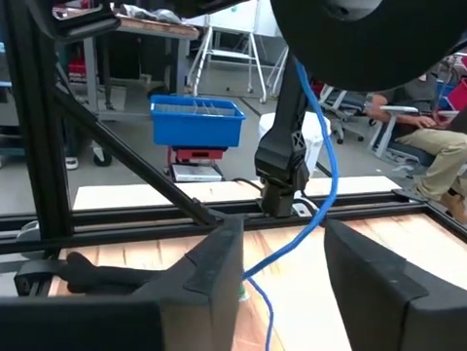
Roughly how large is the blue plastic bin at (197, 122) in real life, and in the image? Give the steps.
Physical size ≈ 51.7 cm
Opposite edges: (153, 120), (241, 123)
Apparent size = √((241 - 153)² + (123 - 120)²) = 88 px
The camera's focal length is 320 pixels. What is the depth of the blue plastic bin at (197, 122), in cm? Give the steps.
Distance from the camera = focal length × physical size / apparent size = 320 × 51.7 / 88 = 188.0 cm
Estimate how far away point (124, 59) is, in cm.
288.5
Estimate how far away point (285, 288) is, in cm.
45.1
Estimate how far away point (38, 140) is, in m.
0.379
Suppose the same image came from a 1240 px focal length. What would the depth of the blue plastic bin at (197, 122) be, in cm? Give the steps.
Distance from the camera = focal length × physical size / apparent size = 1240 × 51.7 / 88 = 728.5 cm
